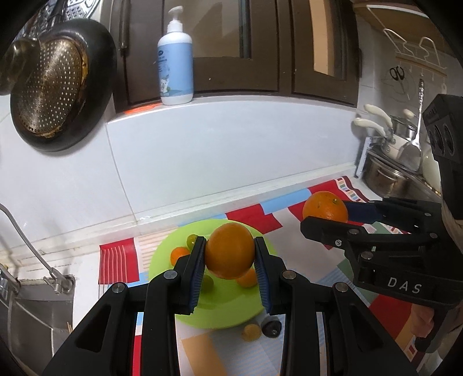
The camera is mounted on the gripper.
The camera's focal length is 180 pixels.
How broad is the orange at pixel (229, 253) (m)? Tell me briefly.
Best guess: 0.030 metres.
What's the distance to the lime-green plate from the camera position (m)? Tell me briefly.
0.225 metres.
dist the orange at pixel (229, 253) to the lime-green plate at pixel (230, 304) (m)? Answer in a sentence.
The distance is about 0.179 metres.
